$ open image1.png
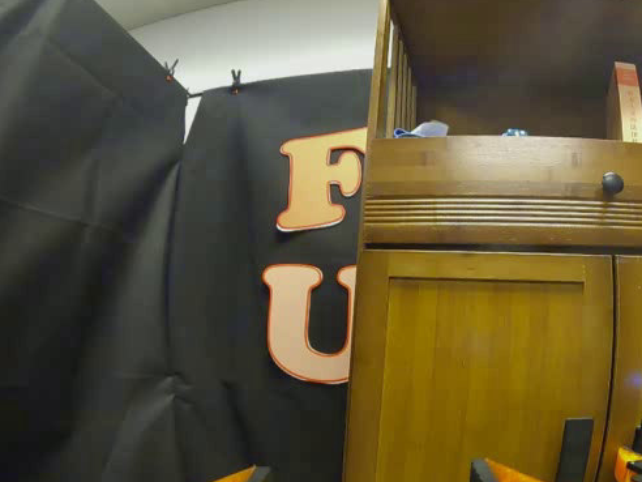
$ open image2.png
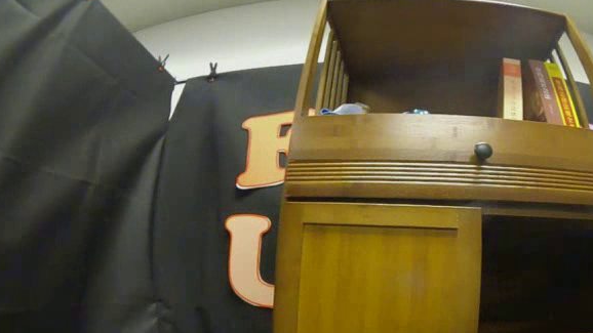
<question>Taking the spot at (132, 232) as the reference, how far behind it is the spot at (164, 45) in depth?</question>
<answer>It's 1434 millimeters farther away.</answer>
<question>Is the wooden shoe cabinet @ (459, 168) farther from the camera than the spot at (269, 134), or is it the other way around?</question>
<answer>It would be the spot at (269, 134).</answer>
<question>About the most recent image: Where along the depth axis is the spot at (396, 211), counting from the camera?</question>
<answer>Its depth is about 416 millimeters.</answer>
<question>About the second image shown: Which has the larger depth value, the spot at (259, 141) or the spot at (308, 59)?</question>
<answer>The spot at (259, 141), by depth.</answer>
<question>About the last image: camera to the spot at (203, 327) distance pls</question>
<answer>I'd say 986 millimeters.</answer>
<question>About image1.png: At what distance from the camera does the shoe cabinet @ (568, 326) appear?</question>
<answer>Depth: 367 millimeters.</answer>
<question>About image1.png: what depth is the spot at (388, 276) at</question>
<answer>Looks like 441 millimeters.</answer>
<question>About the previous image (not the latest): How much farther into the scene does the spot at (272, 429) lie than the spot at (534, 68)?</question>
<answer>237 millimeters farther.</answer>
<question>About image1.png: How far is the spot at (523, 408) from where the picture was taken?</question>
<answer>The camera is 361 millimeters from the spot at (523, 408).</answer>
